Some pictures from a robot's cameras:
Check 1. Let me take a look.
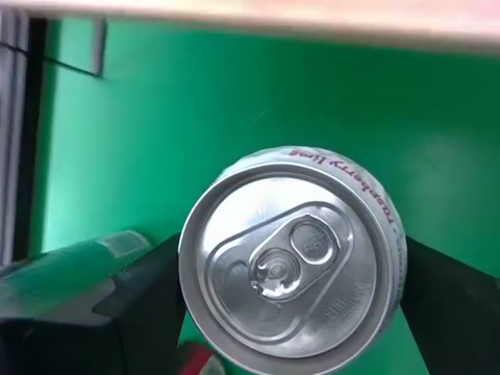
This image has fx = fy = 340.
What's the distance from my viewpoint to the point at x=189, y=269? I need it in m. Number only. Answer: 0.088
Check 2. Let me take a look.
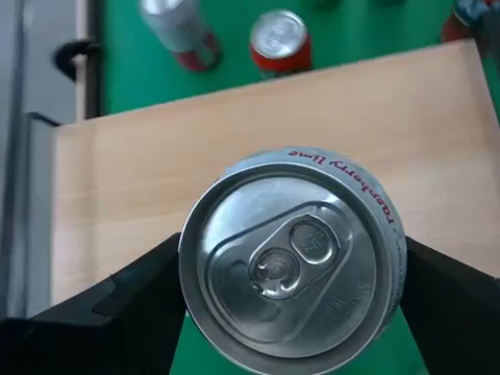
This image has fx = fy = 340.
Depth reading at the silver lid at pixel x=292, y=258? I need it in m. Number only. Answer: 0.084
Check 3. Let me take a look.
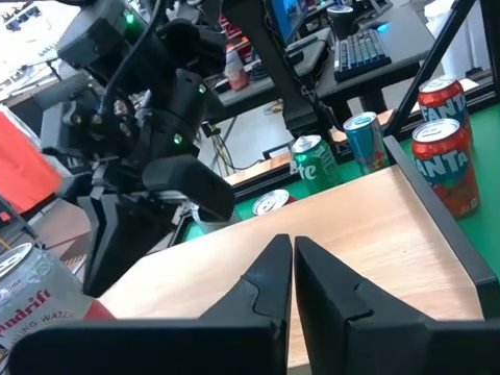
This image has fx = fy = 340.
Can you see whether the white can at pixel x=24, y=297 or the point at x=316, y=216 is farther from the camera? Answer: point at x=316, y=216
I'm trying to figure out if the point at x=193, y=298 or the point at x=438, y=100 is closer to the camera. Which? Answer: point at x=193, y=298
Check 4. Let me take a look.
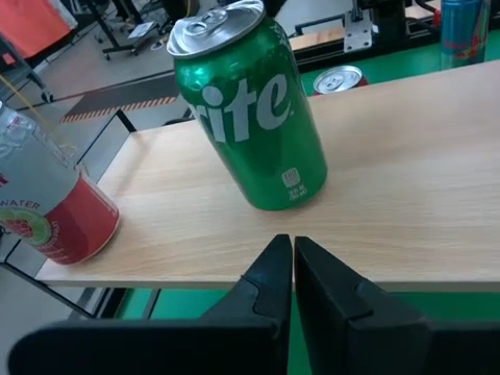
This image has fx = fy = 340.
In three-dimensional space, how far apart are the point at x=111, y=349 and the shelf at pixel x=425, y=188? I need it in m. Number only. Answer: 0.214
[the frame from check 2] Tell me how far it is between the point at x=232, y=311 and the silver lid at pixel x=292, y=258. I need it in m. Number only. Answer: 0.021
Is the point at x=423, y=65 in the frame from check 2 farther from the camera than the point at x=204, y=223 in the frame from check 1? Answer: Yes
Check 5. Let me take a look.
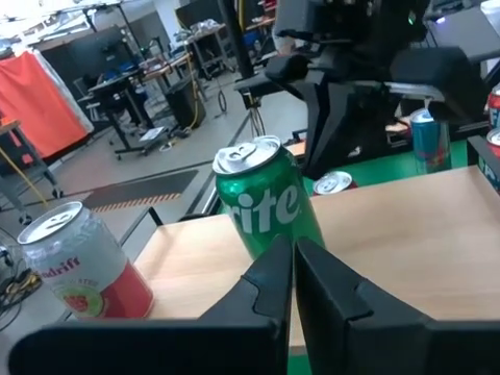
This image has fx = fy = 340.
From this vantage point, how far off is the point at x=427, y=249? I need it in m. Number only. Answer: 0.274
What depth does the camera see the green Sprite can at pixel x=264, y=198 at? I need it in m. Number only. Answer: 0.226
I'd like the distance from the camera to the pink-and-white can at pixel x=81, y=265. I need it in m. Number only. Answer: 0.277
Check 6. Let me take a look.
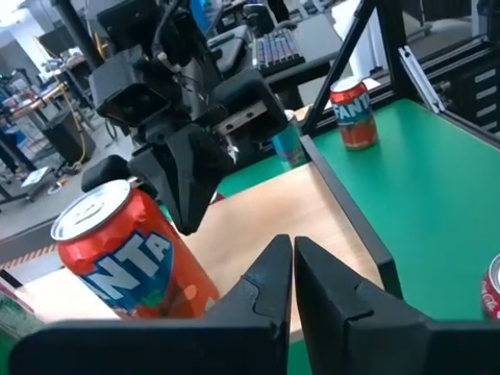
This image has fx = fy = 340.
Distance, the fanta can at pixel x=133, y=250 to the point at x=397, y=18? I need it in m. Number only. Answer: 0.675
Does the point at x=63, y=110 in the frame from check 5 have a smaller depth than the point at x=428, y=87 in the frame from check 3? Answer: No
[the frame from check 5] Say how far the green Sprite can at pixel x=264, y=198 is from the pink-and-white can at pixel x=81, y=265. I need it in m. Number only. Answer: 0.164
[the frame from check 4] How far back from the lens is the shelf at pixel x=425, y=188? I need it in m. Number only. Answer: 0.208
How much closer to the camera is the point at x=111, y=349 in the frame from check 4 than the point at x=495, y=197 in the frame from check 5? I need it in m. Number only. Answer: 0.260
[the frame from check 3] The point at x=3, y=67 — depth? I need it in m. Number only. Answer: 4.703
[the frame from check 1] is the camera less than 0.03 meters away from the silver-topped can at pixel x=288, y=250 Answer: No
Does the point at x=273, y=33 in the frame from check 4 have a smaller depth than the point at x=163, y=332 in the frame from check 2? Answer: No
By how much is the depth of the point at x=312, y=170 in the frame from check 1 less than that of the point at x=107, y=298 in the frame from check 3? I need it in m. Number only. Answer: 0.320
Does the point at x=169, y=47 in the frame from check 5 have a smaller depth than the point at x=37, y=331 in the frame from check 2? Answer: No
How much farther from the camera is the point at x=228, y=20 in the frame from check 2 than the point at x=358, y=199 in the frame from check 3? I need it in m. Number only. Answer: 0.169
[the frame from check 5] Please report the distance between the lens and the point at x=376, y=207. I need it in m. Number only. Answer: 0.344
